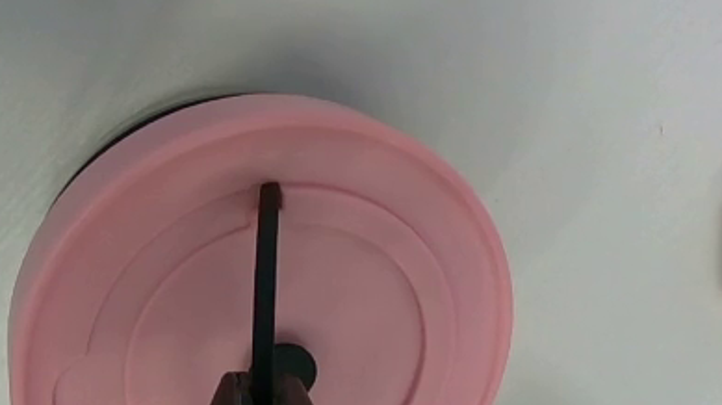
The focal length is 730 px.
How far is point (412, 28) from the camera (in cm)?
22.5
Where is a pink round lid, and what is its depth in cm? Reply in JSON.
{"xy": [130, 309], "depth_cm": 15.3}
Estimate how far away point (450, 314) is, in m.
0.17
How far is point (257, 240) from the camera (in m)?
0.14
